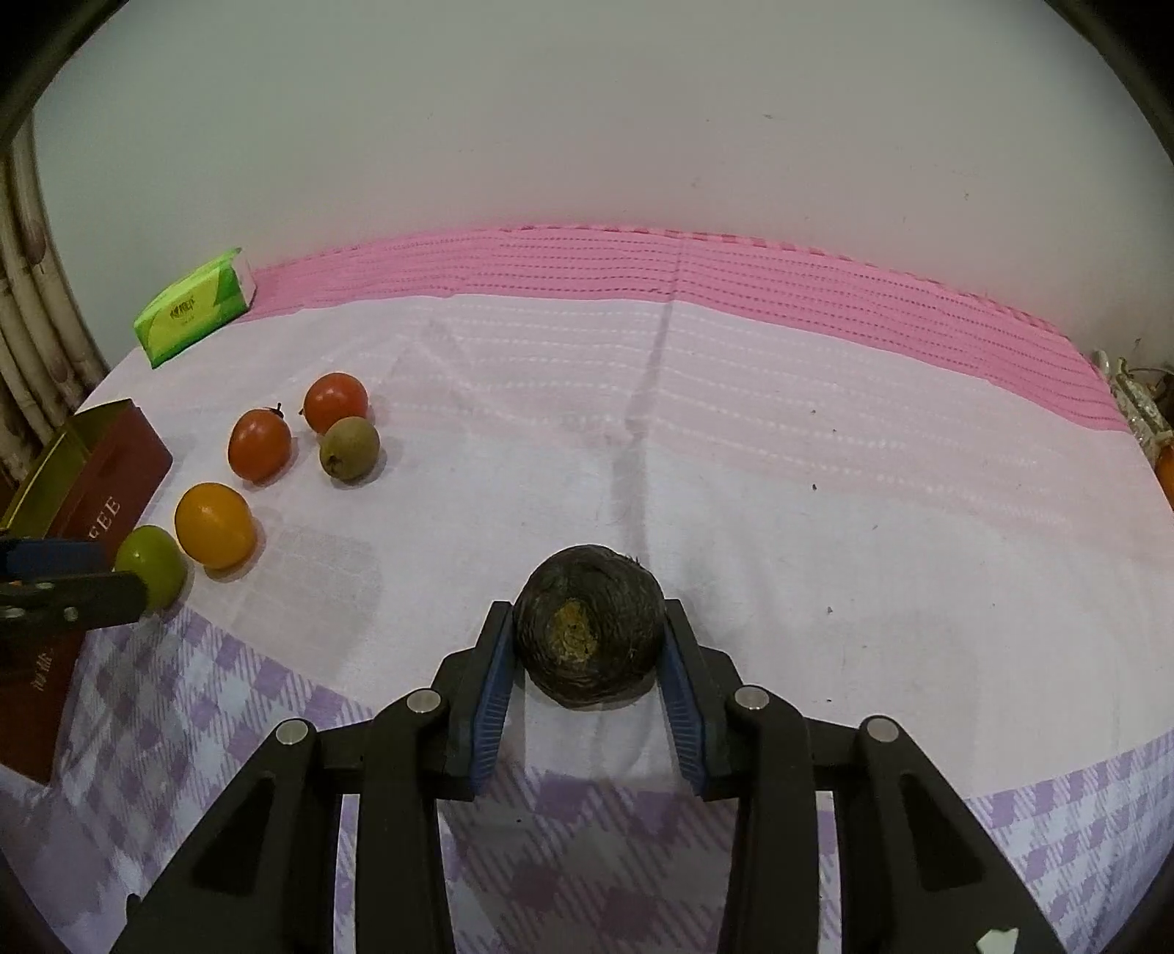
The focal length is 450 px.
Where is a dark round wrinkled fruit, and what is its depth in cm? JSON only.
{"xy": [588, 614], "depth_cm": 10.5}
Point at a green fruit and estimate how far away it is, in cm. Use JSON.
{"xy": [348, 452], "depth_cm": 15.9}
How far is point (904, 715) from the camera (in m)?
0.100
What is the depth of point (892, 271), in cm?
29.6
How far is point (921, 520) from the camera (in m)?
0.144
